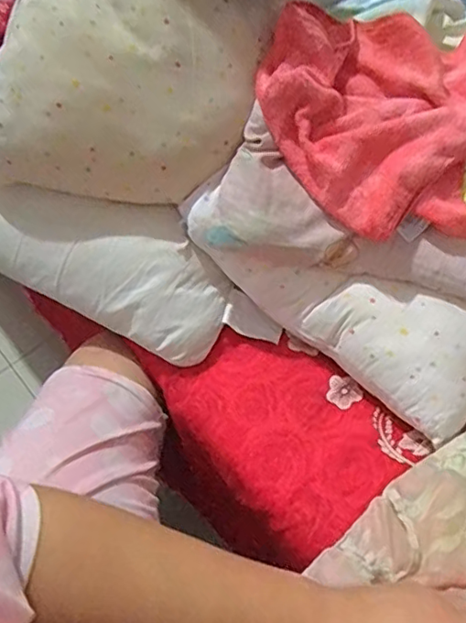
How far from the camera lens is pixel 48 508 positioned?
369 millimetres

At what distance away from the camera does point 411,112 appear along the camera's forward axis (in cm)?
58.1

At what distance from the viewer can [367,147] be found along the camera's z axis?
57.5 cm

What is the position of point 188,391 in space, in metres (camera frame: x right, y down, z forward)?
(-0.053, 0.093, 0.674)

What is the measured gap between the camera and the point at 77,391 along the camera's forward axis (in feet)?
2.107

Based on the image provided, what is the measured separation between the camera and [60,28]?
0.569 m

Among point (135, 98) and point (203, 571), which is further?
point (135, 98)

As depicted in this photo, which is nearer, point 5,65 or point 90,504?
point 90,504

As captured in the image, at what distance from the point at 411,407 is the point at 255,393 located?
0.171 m

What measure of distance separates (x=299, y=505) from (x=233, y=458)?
0.283 ft

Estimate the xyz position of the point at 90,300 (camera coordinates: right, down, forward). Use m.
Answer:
(-0.169, -0.013, 0.677)

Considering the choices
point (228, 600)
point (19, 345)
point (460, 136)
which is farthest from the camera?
point (19, 345)

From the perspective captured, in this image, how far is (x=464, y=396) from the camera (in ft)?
1.956

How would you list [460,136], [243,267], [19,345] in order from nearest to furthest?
[460,136]
[243,267]
[19,345]

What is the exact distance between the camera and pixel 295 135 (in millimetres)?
587

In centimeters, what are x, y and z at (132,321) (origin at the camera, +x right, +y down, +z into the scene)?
(-11.7, 1.1, 66.4)

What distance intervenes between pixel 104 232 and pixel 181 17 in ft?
0.817

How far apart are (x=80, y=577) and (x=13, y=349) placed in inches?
38.48

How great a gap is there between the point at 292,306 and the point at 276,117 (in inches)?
8.26

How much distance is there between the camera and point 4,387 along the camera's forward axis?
1269mm

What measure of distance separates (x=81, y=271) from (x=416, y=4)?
0.512 meters

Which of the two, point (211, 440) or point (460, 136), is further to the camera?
point (211, 440)

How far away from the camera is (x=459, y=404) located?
1.949 feet
